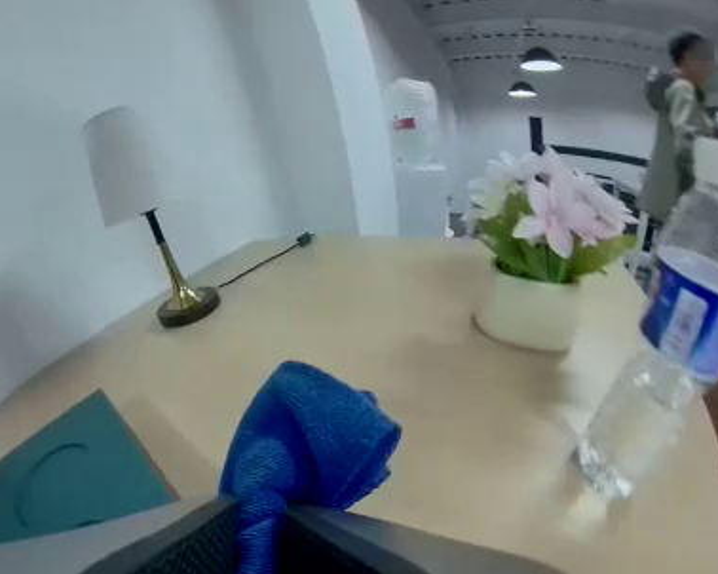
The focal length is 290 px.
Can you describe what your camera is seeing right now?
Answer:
My gripper is holding a blue cloth over a light wooden table with a lamp, a pot of flowers, a plastic bottle and a teal flat object on it, while a person stands in the background.
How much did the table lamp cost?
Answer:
I can't tell the lamp's price from what I see.
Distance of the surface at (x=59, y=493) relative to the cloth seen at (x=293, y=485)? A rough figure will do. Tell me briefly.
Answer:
Around 19 cm, point to point.
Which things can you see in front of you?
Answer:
I see a blue cloth, a lamp, a pot of pink and white flowers, a plastic bottle, a teal flat object, a table, a water dispenser, hanging lights and a person.
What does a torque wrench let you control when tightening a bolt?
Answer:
How much turning force is applied.
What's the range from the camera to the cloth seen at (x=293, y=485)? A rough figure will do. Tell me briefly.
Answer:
About 9 cm.
